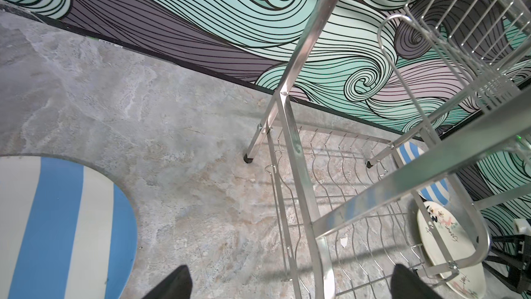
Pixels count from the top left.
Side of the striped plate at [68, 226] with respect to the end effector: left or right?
left
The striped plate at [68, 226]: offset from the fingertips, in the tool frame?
Left: 0.227 m, down: 0.069 m and forward: 0.100 m
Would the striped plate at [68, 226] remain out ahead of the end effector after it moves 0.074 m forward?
Yes
